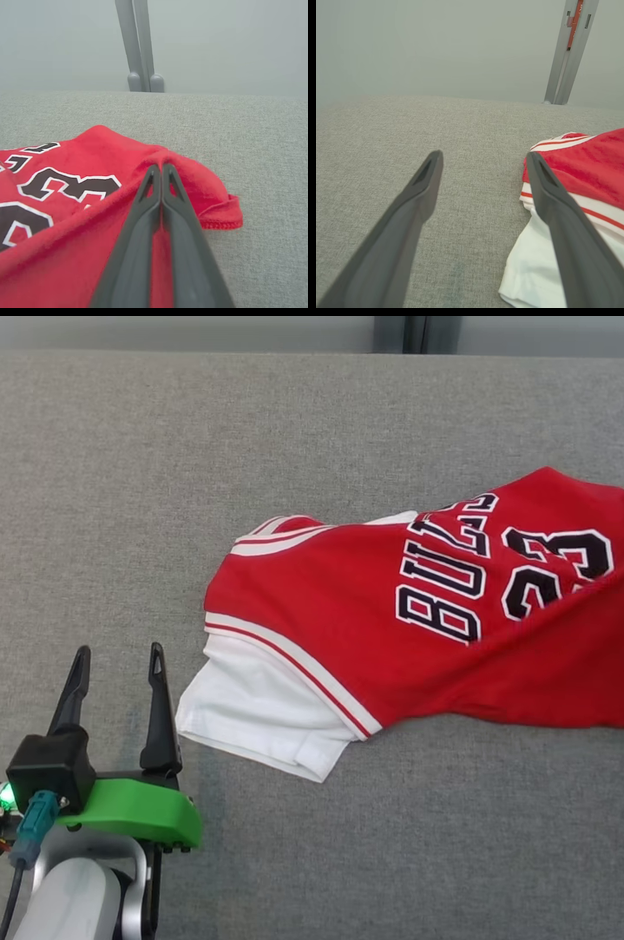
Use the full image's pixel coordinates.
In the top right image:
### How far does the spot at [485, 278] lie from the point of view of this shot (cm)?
15.2 cm

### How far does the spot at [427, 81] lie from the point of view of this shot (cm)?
69.2 cm

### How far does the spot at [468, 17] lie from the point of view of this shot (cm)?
56.3 cm

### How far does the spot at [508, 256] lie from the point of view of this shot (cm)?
16.0 cm

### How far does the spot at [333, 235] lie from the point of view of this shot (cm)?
17.9 cm

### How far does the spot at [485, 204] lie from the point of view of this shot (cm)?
19.7 cm

